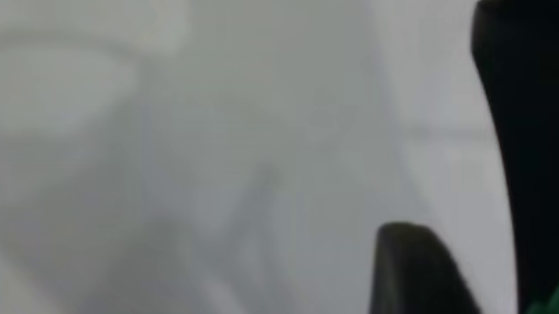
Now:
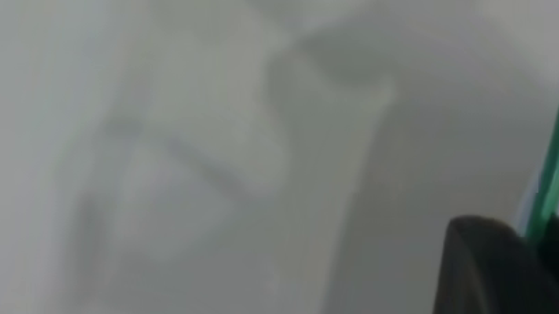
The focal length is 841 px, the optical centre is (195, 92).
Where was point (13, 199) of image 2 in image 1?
out of view
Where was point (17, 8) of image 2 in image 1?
out of view
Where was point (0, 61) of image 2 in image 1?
out of view
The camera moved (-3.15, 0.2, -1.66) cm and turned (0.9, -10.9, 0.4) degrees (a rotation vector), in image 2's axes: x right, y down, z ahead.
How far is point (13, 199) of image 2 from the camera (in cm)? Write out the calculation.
Same point in image 1: out of view, so can't triangulate
Depth by eye ≈ 22.2 cm
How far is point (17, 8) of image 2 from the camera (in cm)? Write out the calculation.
Same point in image 1: out of view, so can't triangulate
Depth by eye ≈ 25.0 cm
